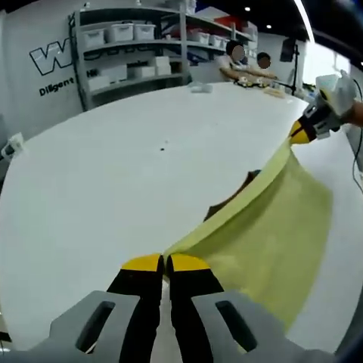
**Depth of the white table near (111, 174) from the viewer? Report lengths in millimeters.**
308 millimetres

**What is the distance between the camera and the spot at pixel (146, 60)? Report lengths in millimeters.**
2111 millimetres

**Compute the depth of the spot at pixel (69, 267) in camera coordinates. Report lengths in millimeters.**
163 millimetres

